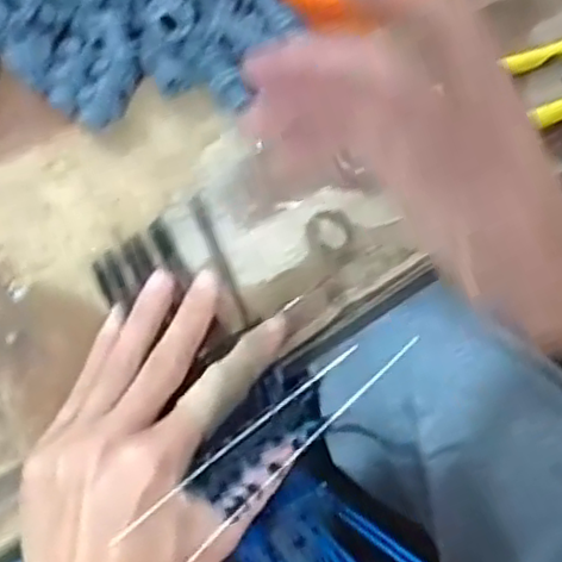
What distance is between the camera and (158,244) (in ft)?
1.32

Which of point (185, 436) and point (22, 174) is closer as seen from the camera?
point (185, 436)

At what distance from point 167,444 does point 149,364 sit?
44mm

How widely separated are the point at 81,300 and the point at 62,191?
6.5 centimetres

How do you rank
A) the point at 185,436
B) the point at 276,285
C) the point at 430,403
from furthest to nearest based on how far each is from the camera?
the point at 430,403
the point at 276,285
the point at 185,436

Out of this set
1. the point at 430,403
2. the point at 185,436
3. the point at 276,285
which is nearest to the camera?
the point at 185,436

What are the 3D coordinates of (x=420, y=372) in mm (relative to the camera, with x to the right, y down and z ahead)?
(83, 54, 447)

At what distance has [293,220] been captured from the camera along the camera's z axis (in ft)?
1.33

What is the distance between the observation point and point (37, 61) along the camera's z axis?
418 millimetres

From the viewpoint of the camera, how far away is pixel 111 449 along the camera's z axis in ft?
1.08

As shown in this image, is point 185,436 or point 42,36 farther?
point 42,36

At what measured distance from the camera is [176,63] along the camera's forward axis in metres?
0.41

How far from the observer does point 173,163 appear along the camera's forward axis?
412mm

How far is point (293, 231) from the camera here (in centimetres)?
40.3

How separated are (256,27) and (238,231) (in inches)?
4.41

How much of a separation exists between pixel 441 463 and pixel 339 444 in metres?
0.09

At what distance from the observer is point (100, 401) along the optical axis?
347 millimetres

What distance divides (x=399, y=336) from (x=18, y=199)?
0.23 meters

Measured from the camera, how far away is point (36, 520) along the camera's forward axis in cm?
33.8

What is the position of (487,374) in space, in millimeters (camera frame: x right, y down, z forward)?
(122, 55, 443)

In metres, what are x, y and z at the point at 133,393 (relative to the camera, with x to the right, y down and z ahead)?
(-0.066, 0.050, 0.349)

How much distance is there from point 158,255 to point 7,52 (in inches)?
5.53
